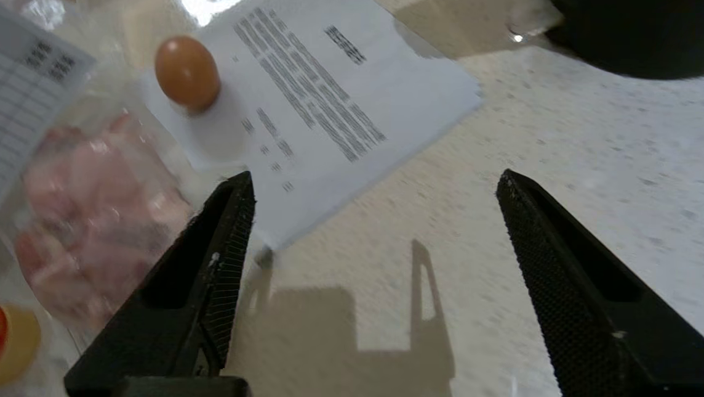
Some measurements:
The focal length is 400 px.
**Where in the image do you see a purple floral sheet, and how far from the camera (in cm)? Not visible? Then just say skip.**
skip

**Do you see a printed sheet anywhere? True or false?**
true

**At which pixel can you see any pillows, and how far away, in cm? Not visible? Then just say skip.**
skip

